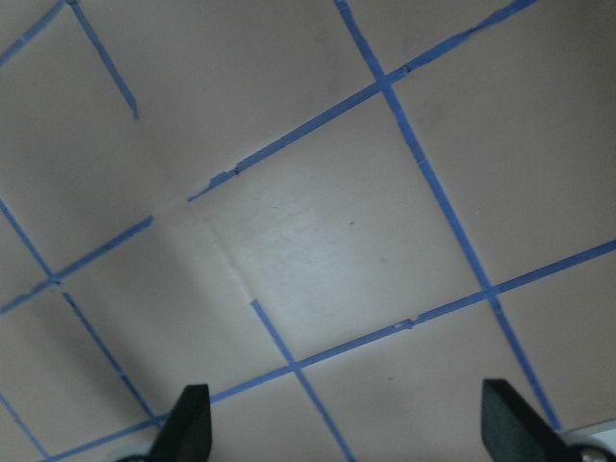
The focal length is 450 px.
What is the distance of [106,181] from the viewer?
52.9 cm

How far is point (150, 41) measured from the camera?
0.464m

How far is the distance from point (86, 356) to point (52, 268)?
135mm

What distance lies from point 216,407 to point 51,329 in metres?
0.256

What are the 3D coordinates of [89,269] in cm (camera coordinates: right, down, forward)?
(-28.4, 5.0, 57.6)

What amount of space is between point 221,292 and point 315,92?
0.846ft

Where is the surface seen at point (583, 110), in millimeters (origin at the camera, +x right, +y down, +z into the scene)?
(244, -108, 398)

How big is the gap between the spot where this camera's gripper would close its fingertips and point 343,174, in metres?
0.326

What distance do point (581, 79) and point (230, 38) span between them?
1.075 feet

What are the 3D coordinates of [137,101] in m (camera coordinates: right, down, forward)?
(-0.189, -0.141, 0.488)

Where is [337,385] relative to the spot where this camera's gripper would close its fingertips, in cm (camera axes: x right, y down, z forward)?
(2.2, 13.2, 38.9)

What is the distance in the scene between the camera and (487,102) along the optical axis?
1.357ft

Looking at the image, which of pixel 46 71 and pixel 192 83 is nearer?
pixel 192 83

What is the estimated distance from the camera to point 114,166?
52.0 cm

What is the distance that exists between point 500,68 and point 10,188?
580 millimetres

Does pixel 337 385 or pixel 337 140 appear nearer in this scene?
pixel 337 140

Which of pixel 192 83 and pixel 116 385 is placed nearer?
pixel 192 83

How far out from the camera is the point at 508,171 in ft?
1.406

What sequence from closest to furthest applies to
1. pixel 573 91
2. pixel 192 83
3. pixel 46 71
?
pixel 573 91 → pixel 192 83 → pixel 46 71

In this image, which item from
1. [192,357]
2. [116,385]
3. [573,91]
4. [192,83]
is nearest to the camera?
[573,91]

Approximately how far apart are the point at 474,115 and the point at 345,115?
0.122m

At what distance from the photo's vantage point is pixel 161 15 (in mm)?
453

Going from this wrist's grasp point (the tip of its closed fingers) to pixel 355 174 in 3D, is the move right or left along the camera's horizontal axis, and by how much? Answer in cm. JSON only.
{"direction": "right", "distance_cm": 3.5}

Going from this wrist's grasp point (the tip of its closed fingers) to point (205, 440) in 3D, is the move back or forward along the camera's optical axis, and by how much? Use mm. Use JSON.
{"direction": "back", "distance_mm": 22}

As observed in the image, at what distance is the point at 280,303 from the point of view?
20.83 inches

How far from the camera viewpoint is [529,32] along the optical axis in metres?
0.389

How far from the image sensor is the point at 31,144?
21.07 inches
